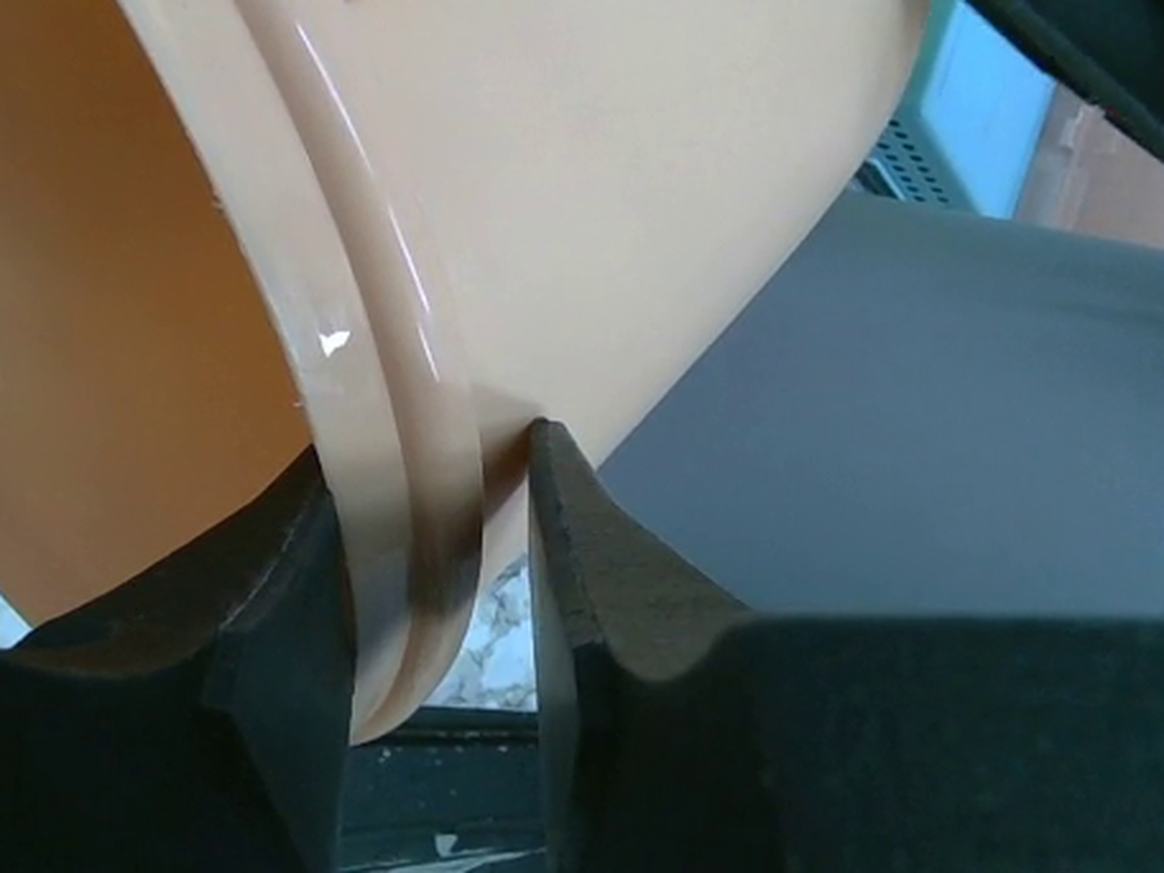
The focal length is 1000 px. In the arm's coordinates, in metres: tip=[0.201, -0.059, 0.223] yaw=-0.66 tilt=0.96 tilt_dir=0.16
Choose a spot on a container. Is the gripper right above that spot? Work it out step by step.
Container: pixel (560, 24)
Going straight down, the gripper lands at: (445, 440)
Error right in the picture ≈ 0.013 m
Error up in the picture ≈ 0.060 m
Picture right, in the arm's axes = (cos(yaw), sin(yaw)) = (cos(-0.66), sin(-0.66)) = (0.790, -0.613)
Picture up, in the arm's axes = (-sin(yaw), cos(yaw)) = (0.613, 0.790)
Move = error right × picture right + error up × picture up = 0.013 × (0.790, -0.613) + 0.060 × (0.613, 0.790) = (0.047, 0.039) m
Target = tip + move = (0.201, -0.059) + (0.047, 0.039) = (0.248, -0.020) m
Distance to move = √(0.047² + 0.039²) = 0.061 m
Lined up (within 0.02 m)? 0.061 ≥ 0.02, so no
